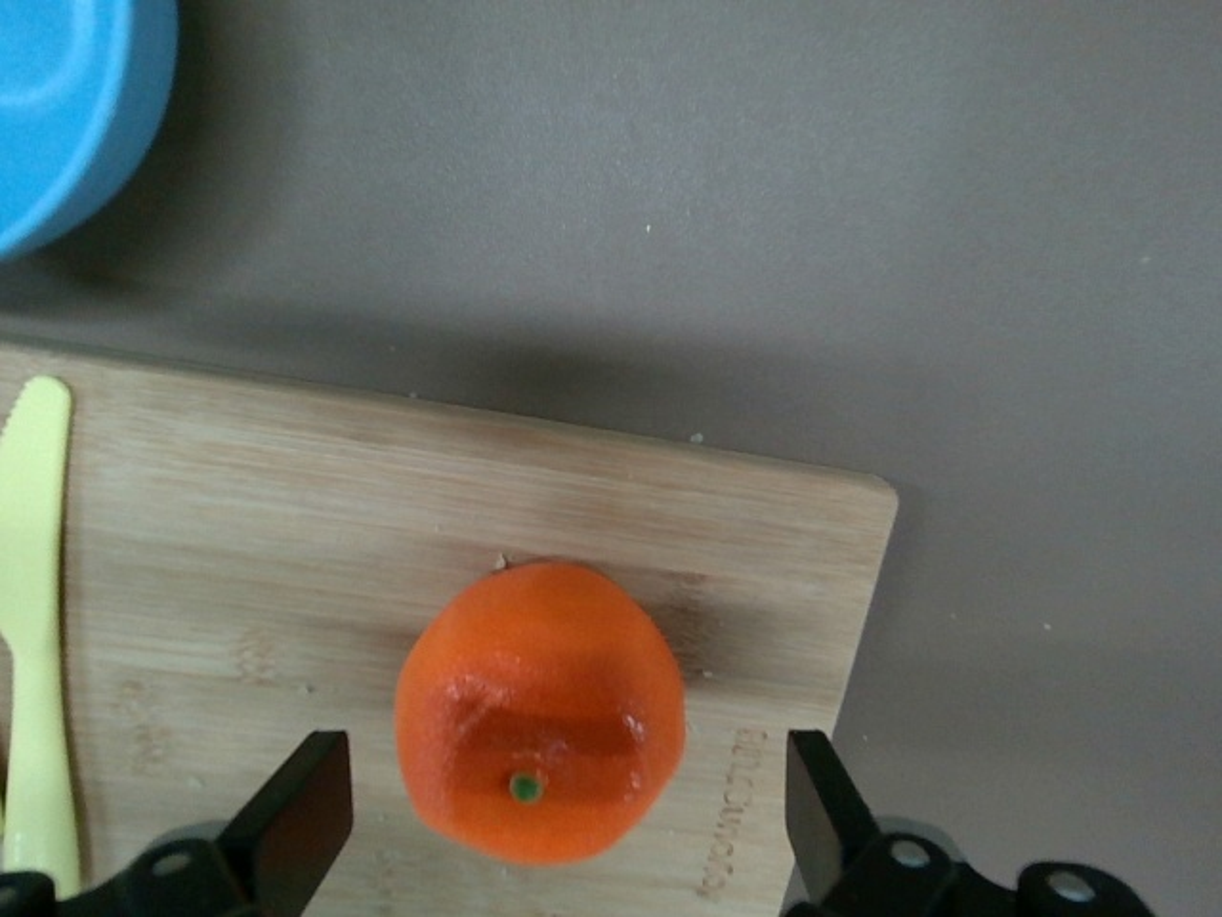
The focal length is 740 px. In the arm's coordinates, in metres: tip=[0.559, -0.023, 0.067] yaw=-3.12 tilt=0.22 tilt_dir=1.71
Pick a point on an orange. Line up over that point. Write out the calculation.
Orange: at (541, 688)
Going straight down, the gripper lands at: (570, 742)
Error right in the picture ≈ -0.006 m
Error up in the picture ≈ 0.012 m
Picture right, in the arm's axes = (cos(yaw), sin(yaw)) = (cos(-3.12), sin(-3.12)) = (-1.000, -0.022)
Picture up, in the arm's axes = (-sin(yaw), cos(yaw)) = (0.022, -1.000)
Move = error right · picture right + error up · picture up = -0.006 · (-1.000, -0.022) + 0.012 · (0.022, -1.000) = (0.006, -0.012) m
Goal = tip + move = (0.559, -0.023) + (0.006, -0.012) = (0.565, -0.035) m
Distance to move = √(0.006² + (-0.012)²) = 0.013 m
Lined up before the move (within 0.02 m)? 0.013 < 0.02, so yes
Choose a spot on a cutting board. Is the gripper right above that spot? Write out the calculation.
Cutting board: at (270, 535)
Going straight down, the gripper lands at: (570, 742)
Error right in the picture ≈ -0.085 m
Error up in the picture ≈ 0.029 m
Picture right, in the arm's axes = (cos(yaw), sin(yaw)) = (cos(-3.12), sin(-3.12)) = (-1.000, -0.022)
Picture up, in the arm's axes = (-sin(yaw), cos(yaw)) = (0.022, -1.000)
Move = error right · picture right + error up · picture up = -0.085 · (-1.000, -0.022) + 0.029 · (0.022, -1.000) = (0.086, -0.027) m
Goal = tip + move = (0.559, -0.023) + (0.086, -0.027) = (0.645, -0.050) m
Distance to move = √(0.086² + (-0.027)²) = 0.090 m
Lined up (within 0.02 m)? 0.090 ≥ 0.02, so no
